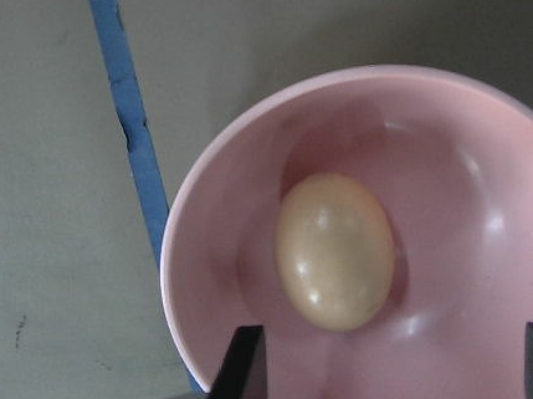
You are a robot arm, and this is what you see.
Compared with the jaws, the egg is off to the left.
To bring the jaws onto the egg vertically in the wrist view, the gripper should travel 2.1 cm up.
Along the gripper's pointing direction, the egg lies ahead of the fingertips by 3.7 cm.
